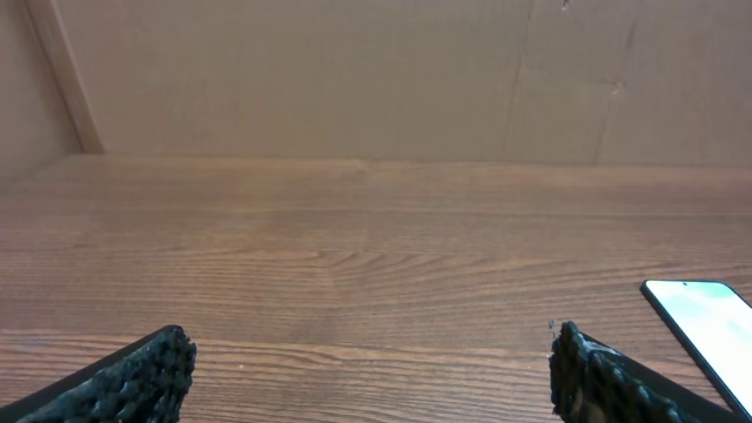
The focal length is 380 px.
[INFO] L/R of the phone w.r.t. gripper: Right
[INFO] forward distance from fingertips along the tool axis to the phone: 18.7 cm
